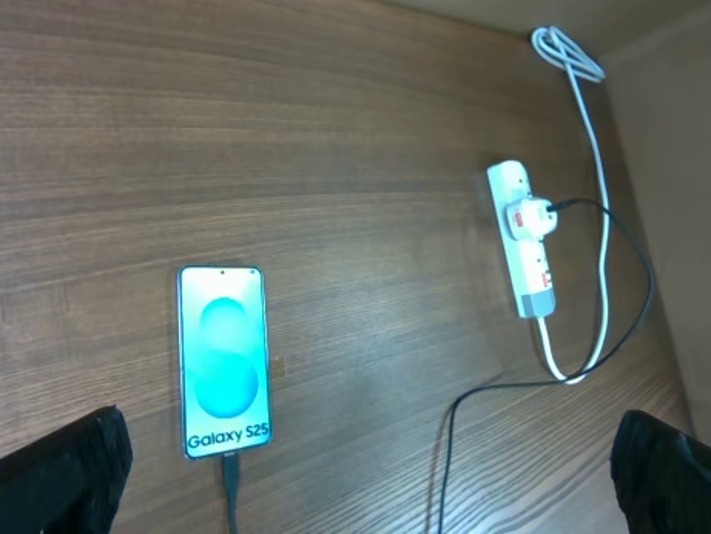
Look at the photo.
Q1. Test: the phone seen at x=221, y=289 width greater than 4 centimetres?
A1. Yes

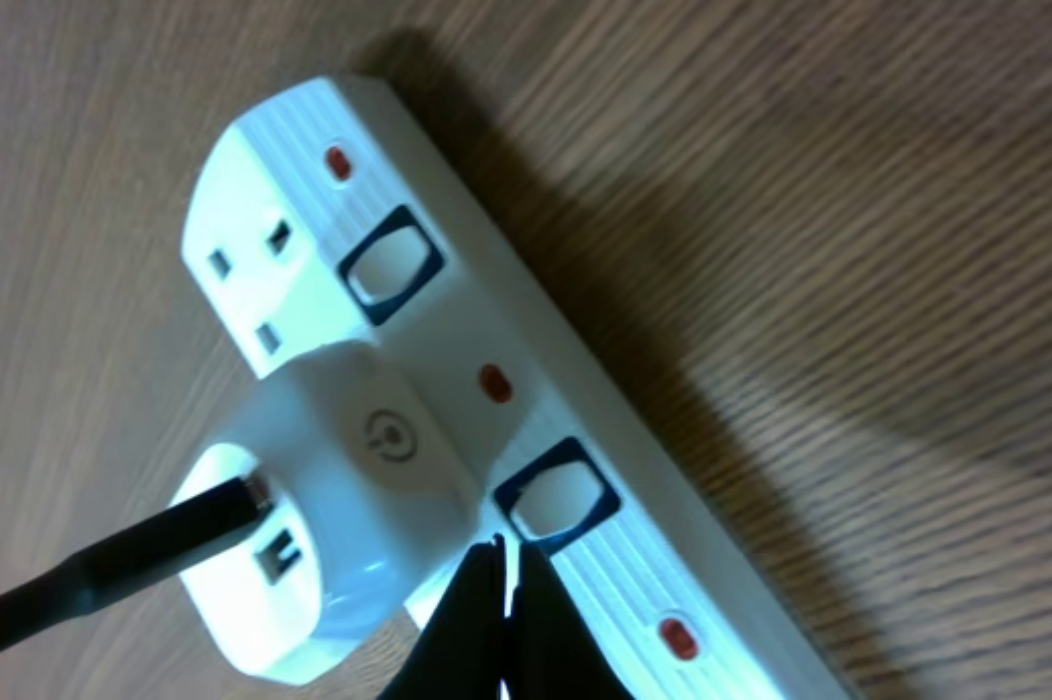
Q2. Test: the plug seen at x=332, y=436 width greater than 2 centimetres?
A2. Yes

